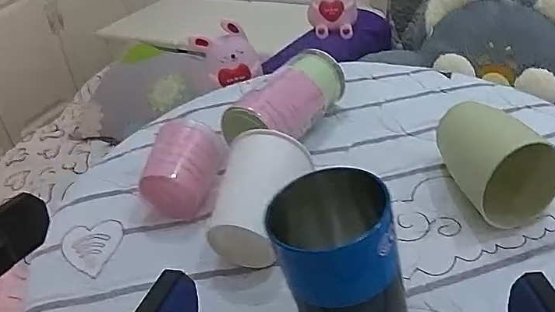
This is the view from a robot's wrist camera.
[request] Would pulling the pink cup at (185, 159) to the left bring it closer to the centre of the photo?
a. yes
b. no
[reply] b.
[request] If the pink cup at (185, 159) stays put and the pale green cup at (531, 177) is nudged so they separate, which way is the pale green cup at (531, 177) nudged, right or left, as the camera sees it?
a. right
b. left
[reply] a.
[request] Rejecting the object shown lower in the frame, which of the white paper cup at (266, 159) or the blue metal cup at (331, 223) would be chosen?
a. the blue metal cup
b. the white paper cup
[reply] b.
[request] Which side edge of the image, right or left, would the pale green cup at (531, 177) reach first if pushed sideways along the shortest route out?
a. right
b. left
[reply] a.
